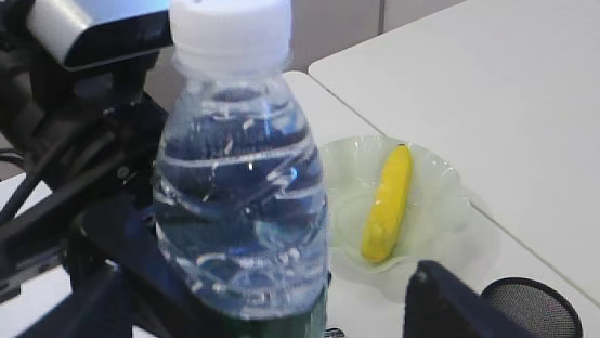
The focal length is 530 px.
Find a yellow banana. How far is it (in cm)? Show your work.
Position in the image: (381, 229)
Edge pixels: (374, 199), (404, 208)
Span in the image = sqrt((404 - 374)^2 + (208 - 199)^2) = 31 px
Physical span ≈ 3.8 cm
Depth = focal length * physical span / span in the image = 530 * 3.8 / 31 = 65.0 cm
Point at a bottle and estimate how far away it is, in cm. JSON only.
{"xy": [239, 192], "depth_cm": 18.8}
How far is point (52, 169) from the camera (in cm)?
26.8
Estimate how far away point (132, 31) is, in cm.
23.8
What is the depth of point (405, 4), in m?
1.62
